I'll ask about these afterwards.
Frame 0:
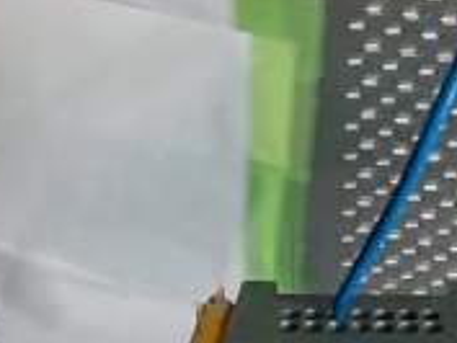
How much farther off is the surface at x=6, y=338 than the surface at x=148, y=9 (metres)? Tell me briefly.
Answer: Around 0.279 m deeper.
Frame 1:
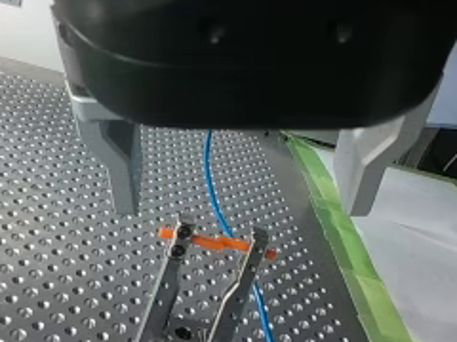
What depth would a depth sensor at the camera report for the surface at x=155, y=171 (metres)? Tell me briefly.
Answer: Roughly 0.600 m.
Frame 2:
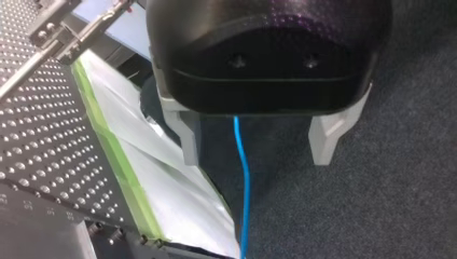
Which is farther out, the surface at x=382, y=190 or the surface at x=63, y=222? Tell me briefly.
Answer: The surface at x=382, y=190 sits farther back.
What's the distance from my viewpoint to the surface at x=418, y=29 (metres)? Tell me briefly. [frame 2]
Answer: Approximately 0.692 m.
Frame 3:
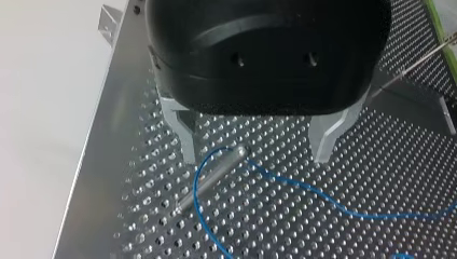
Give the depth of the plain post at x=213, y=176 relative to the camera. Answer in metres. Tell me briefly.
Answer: 0.285 m.
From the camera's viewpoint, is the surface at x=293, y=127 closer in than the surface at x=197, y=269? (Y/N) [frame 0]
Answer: Y.
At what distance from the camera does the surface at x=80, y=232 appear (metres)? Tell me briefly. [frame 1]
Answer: Roughly 0.456 m from the viewpoint.
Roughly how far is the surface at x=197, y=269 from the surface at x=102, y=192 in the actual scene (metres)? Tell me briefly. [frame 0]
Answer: The distance is about 0.089 m.
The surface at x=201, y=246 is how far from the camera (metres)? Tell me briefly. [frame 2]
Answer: It's roughly 0.494 m from the lens.
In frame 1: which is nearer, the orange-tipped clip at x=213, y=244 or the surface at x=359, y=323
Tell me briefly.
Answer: The orange-tipped clip at x=213, y=244, it seems.
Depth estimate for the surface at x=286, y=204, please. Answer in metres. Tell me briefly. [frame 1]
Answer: 0.631 m from the camera.
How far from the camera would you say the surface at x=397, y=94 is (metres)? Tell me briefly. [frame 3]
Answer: Depth: 0.682 m.
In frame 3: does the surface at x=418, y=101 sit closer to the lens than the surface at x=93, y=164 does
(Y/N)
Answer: N.
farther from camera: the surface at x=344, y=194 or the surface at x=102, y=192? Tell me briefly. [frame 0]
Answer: The surface at x=102, y=192 lies farther out.
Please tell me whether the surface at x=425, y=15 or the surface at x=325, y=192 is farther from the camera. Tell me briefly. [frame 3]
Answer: The surface at x=425, y=15 is the more distant one.
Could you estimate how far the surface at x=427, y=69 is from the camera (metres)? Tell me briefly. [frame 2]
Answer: About 0.645 m.
